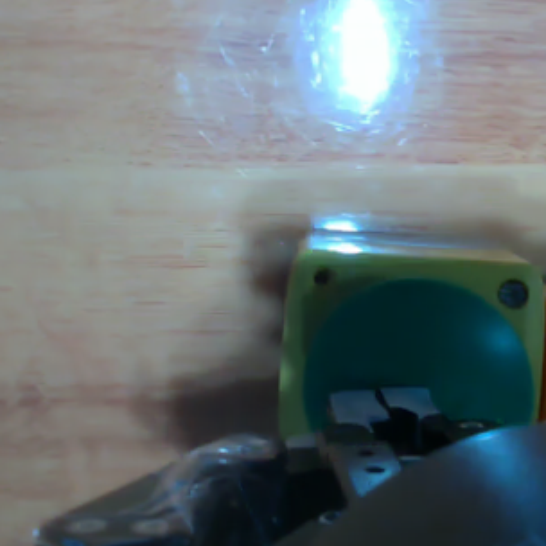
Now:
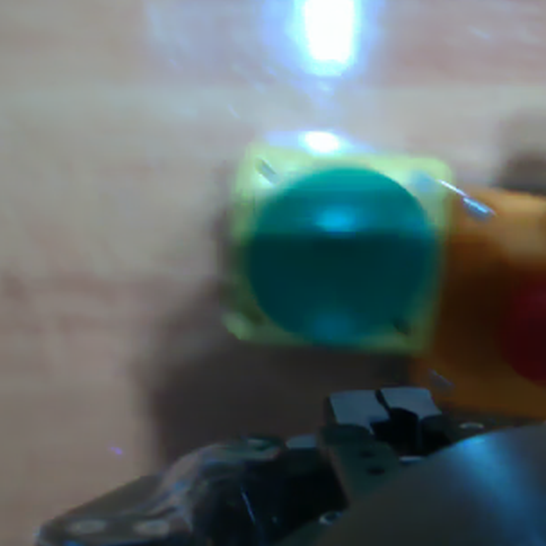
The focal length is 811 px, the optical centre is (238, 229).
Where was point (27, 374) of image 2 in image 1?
[46, 494]
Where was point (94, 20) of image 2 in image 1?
[117, 98]
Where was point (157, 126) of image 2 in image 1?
[188, 214]
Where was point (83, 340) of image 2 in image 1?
[108, 455]
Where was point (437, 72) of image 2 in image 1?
[509, 147]
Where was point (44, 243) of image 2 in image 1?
[63, 346]
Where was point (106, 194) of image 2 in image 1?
[133, 291]
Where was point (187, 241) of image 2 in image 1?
[225, 342]
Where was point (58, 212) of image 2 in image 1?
[79, 312]
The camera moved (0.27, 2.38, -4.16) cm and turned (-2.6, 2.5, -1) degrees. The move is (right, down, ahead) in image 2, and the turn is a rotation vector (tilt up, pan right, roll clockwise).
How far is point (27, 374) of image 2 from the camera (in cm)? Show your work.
Match in image 1: (46, 494)
Lens distortion: small
Without the rotation = (46, 494) rotated by (2.6, -2.5, 1) degrees = (7, 453)
Disparity in y = 453 - 374 = 79 px
Pixels from centre = 453 - 229 = 224 px
Depth = (focal length * move down - pixels from centre * move ahead) / disparity = (811 * 2.38 - 224 * (-4.16)) / 79 = (1930.18 - (-931.84)) / 79 = 2862.02 / 79 = 36.2 cm
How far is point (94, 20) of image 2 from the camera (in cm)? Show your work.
Match in image 1: (117, 98)
Lens distortion: small
Without the rotation = (117, 98) rotated by (2.6, -2.5, 1) degrees = (82, 56)
Disparity in y = 56 - 20 = 36 px
Pixels from centre = 56 - 229 = -173 px
Depth = (focal length * move down - pixels from centre * move ahead) / disparity = (811 * 2.38 - (-173) * (-4.16)) / 36 = (1930.18 - 719.68) / 36 = 1210.5 / 36 = 33.6 cm
